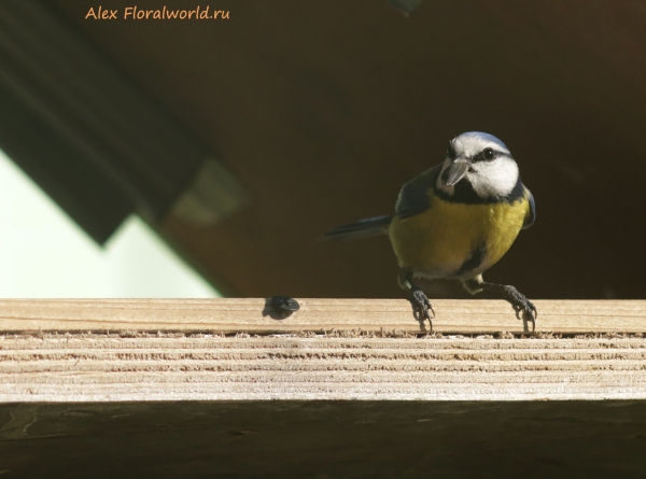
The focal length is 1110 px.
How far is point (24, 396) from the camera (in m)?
0.246
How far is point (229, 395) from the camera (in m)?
0.253
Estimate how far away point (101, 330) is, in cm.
25.3
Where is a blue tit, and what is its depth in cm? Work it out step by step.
Position in the image: (455, 222)
Edges: (399, 278), (516, 164)
Size in the image = sqrt((516 - 399)**2 + (278 - 164)**2) = 163 px
Physical size ~ 5.7 cm
Depth = focal length * physical size / size in the image = 1110 * 5.7 / 163 = 38.8 cm
